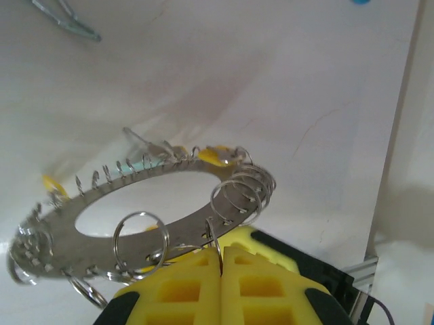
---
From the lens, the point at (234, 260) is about 8.1 centimeters away.
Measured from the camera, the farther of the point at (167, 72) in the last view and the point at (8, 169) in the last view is the point at (167, 72) in the last view.
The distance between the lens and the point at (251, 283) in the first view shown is 7.2 centimeters.
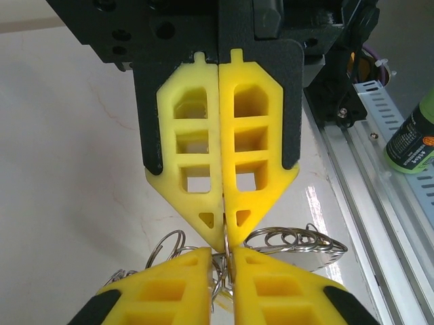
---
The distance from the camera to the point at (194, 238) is 29.5 centimeters.
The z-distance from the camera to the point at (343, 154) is 34.1 centimeters.
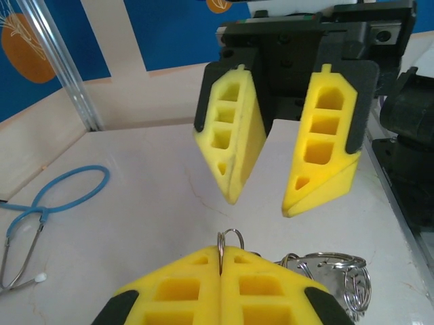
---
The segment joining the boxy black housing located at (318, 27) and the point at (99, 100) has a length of 79.4 centimeters.
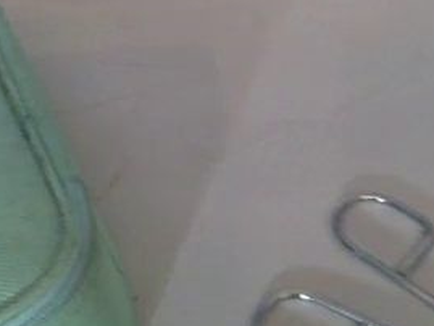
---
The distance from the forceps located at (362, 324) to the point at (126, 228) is 12.5 centimeters.
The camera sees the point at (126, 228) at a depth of 33.6 centimeters.
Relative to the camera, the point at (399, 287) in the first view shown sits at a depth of 62.0 centimeters.
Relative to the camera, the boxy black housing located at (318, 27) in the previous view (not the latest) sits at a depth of 12.3 centimeters.
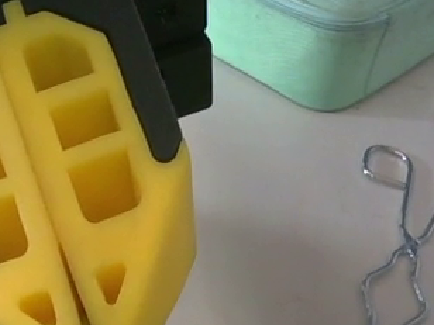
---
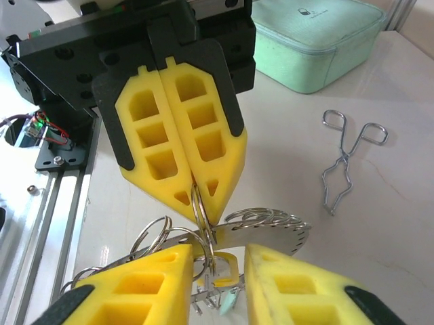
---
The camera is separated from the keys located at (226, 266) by 12.1 centimeters.
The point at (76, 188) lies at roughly 36.3 centimeters from the camera.
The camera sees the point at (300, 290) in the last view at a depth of 7.2 centimeters.
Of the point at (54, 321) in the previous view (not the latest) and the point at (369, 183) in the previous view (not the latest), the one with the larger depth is the point at (369, 183) in the previous view (not the latest).
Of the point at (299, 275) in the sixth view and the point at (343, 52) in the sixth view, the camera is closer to the point at (299, 275) in the sixth view.
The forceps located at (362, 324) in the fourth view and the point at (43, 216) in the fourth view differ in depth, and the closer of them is the point at (43, 216) in the fourth view.
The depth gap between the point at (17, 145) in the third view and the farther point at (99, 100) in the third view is 17.8 centimeters.
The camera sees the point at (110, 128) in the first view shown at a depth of 25.5 centimeters.
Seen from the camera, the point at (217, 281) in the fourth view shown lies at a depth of 31.1 centimeters.
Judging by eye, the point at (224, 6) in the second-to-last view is 53.4 centimeters from the camera.
